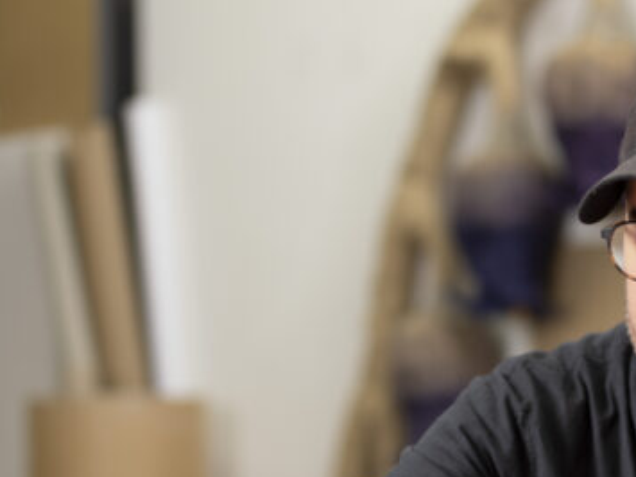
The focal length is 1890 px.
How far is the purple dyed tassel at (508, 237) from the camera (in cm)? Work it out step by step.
Opposite edges: (508, 157), (508, 313)
Actual size ~ 22.8 cm
Size in pixels = 313 - 157 = 156 px
Depth = focal length * actual size / size in pixels = 1890 * 22.8 / 156 = 276.2 cm
